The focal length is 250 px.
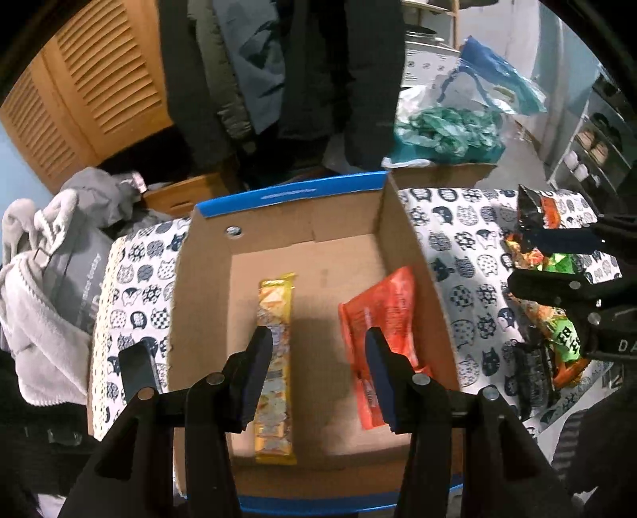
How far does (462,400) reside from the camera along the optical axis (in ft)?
0.213

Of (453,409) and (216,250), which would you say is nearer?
(453,409)

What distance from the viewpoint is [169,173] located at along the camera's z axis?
2.362 feet

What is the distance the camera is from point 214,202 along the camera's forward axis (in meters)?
0.254

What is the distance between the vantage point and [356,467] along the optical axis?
7.69 inches

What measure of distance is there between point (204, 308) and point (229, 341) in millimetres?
63

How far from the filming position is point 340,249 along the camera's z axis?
33.0 centimetres

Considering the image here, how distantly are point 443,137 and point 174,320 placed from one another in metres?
0.537

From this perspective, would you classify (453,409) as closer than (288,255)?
Yes

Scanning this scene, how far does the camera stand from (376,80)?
1.091 feet

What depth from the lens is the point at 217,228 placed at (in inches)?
11.48

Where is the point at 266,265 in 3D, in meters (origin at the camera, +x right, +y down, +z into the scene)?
(-0.070, -0.004, 0.331)

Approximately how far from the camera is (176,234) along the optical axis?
0.371 meters

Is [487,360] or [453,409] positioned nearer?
[453,409]

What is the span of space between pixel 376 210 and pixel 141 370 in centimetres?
40.0

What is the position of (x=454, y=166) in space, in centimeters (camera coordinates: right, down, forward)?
(33.3, -24.7, 48.8)

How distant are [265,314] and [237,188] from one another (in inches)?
25.61
